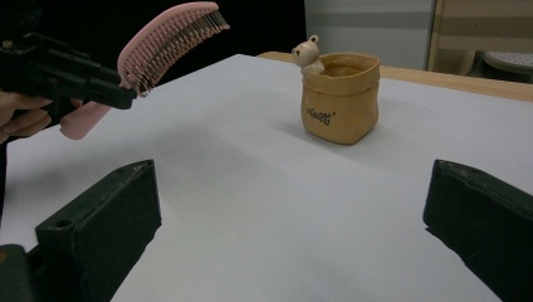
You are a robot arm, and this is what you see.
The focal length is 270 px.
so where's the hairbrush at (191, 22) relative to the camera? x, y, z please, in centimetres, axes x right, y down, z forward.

(-6.7, -11.6, 24.5)

